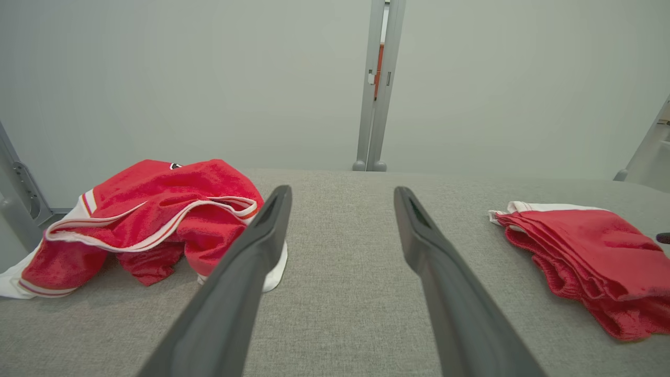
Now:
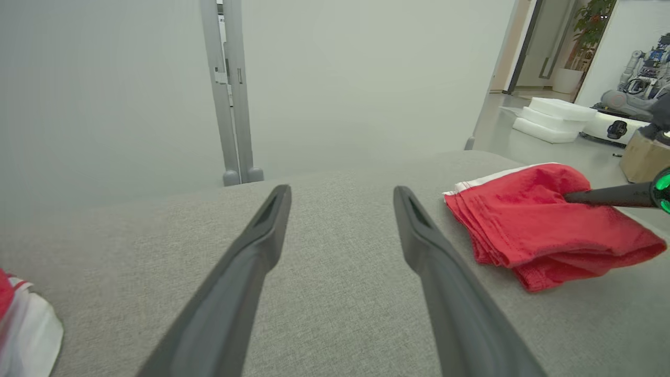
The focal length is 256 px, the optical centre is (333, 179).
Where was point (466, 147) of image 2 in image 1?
[615, 179]
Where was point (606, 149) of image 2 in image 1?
out of view
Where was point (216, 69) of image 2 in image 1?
[370, 71]
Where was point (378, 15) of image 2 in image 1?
[538, 26]
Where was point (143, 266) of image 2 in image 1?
[331, 216]
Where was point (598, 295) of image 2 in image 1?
out of view
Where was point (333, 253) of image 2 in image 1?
[488, 245]
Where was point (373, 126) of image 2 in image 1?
[507, 140]
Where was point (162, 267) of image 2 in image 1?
[345, 220]
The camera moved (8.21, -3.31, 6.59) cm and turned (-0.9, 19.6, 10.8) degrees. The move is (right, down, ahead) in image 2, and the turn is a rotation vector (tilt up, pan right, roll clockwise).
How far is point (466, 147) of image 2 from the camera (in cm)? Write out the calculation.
In image 1: (615, 179)
Lens distortion: too large to triangulate
Estimated depth ≈ 113.2 cm
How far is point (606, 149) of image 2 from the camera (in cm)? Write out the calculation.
In image 1: out of view, so can't triangulate
Estimated depth ≈ 185.5 cm
